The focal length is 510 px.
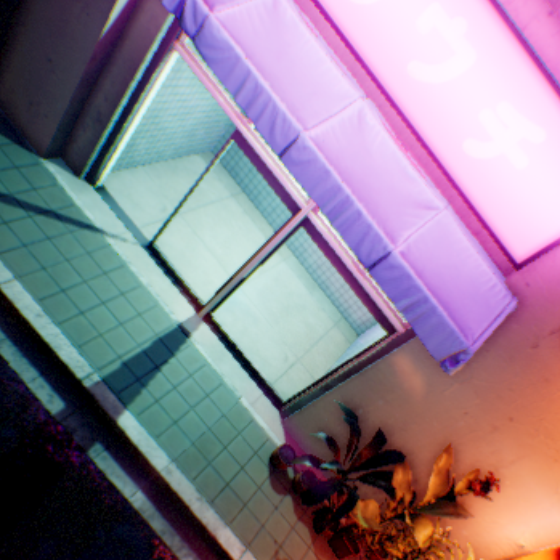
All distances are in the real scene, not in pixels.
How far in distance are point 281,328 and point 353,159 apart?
4.03 m

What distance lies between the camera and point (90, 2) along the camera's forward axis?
623 cm

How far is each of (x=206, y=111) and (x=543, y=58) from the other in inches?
208

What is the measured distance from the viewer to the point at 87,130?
286 inches

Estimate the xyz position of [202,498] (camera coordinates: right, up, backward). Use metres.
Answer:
(-0.91, -2.61, -5.89)

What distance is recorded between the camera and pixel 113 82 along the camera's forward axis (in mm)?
6798

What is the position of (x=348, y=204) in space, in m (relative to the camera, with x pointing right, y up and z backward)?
(0.65, 0.66, -4.79)

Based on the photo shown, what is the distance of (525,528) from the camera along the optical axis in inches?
230

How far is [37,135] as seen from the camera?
7.36 meters

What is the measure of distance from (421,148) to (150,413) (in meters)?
4.28

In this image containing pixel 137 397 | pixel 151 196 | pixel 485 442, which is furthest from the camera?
pixel 151 196

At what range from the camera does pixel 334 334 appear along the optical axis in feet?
30.7

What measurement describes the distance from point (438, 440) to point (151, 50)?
5.71m

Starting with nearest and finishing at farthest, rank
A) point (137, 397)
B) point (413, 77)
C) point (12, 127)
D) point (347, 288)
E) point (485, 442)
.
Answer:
point (413, 77)
point (485, 442)
point (137, 397)
point (12, 127)
point (347, 288)

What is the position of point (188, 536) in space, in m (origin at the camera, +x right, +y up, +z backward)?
(-1.06, -2.99, -5.71)

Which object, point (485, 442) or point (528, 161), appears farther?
point (485, 442)

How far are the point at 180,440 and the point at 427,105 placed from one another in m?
4.57

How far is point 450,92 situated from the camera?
469 centimetres

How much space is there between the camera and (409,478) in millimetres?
6154

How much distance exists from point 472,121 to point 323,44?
1743 millimetres

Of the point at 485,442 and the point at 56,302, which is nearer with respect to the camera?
the point at 485,442

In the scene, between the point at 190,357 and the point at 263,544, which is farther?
the point at 190,357

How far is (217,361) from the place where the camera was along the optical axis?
727cm
